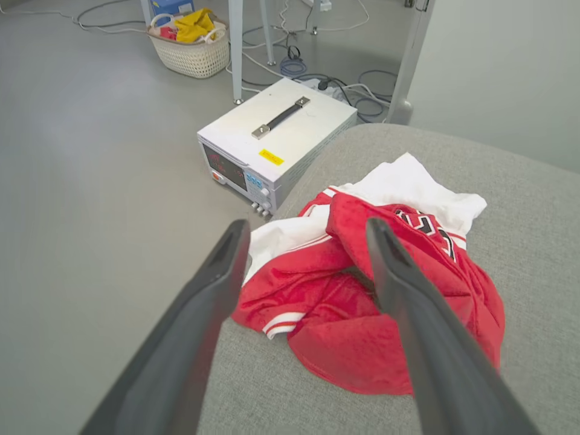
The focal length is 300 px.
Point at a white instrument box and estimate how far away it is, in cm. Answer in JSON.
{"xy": [278, 139], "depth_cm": 69.5}
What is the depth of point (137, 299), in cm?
64.4
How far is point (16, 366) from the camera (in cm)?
55.6
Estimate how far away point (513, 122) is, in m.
0.565
